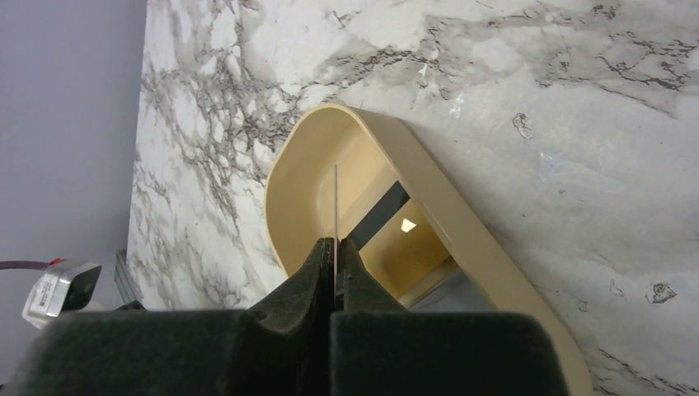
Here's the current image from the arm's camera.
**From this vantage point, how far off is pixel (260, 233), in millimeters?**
313

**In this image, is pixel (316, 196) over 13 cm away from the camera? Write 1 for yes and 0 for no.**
1

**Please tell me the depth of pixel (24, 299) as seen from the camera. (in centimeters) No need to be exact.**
63

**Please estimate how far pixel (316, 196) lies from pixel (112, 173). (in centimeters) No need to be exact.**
56

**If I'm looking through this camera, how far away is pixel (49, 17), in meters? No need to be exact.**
0.50

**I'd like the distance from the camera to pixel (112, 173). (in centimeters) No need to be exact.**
63

